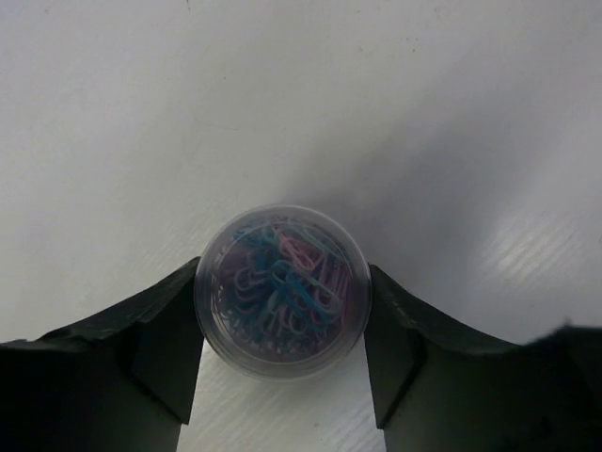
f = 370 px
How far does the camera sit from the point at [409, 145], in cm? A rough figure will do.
18 centimeters
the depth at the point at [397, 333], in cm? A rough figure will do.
9 centimeters
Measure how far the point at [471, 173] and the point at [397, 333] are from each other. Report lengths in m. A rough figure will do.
0.11 meters
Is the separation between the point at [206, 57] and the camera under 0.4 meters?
yes
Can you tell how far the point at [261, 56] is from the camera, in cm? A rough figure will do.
18 centimeters
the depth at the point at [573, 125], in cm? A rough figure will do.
17 centimeters
